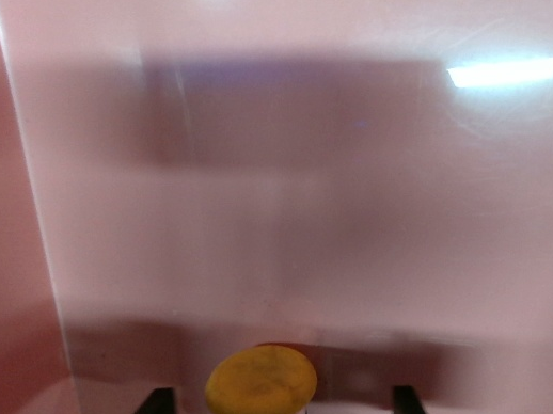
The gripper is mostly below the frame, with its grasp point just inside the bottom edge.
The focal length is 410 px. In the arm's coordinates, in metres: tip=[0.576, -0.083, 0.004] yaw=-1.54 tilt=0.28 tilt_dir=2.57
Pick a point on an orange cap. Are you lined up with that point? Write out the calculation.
Orange cap: pixel (262, 382)
Spot straight below the gripper: (285, 401)
Gap right in the picture ≈ -0.005 m
Gap up in the picture ≈ 0.018 m
Picture right, in the arm's axes = (cos(yaw), sin(yaw)) = (cos(-1.54), sin(-1.54)) = (0.031, -1.000)
Picture up, in the arm's axes = (-sin(yaw), cos(yaw)) = (1.000, 0.031)
Move = gap right × picture right + gap up × picture up = -0.005 × (0.031, -1.000) + 0.018 × (1.000, 0.031) = (0.018, 0.006) m
Goal = tip + move = (0.576, -0.083) + (0.018, 0.006) = (0.594, -0.077) m
Length of the move = √(0.018² + 0.006²) = 0.019 m
Lined up (within 0.02 m)? 0.019 < 0.02, so yes
